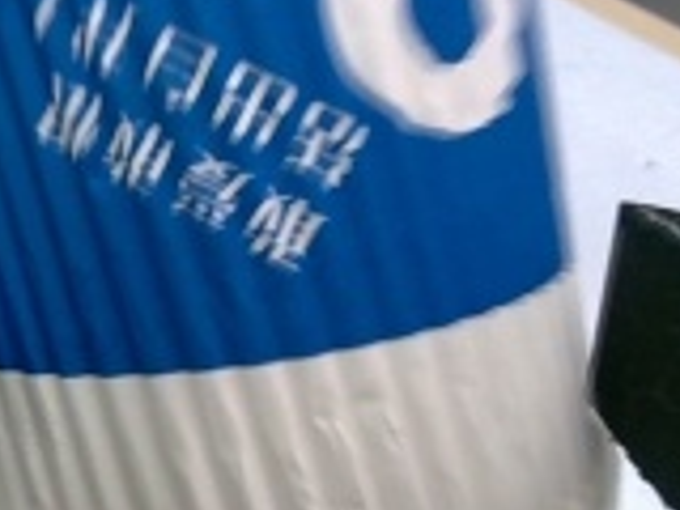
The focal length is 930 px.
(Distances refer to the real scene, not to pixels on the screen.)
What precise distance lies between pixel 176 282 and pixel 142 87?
0.065 feet

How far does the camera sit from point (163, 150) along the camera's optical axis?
0.09 meters

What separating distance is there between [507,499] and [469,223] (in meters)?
0.03

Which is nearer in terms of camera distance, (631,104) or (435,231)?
(435,231)

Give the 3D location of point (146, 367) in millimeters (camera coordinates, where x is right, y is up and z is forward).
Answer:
(-20, -12, 95)

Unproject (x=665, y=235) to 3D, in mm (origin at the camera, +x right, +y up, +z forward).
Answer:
(32, 2, 101)

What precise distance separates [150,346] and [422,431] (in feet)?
0.10

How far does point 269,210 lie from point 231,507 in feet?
0.10

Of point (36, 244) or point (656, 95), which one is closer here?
point (36, 244)

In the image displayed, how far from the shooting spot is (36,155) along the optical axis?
0.09 meters

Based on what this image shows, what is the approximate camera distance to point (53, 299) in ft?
0.31

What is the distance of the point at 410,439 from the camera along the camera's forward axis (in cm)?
10.0

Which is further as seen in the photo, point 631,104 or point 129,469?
point 631,104

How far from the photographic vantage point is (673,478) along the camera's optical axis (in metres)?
0.10

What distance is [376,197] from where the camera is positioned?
0.10 m

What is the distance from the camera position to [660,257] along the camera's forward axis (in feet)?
0.33

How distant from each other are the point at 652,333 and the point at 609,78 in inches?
17.01

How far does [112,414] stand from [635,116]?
0.42m

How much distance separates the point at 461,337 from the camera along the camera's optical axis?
0.10 m

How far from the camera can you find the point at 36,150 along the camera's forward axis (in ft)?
0.30

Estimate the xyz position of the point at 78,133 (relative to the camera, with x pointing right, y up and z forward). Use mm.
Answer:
(-26, 12, 91)
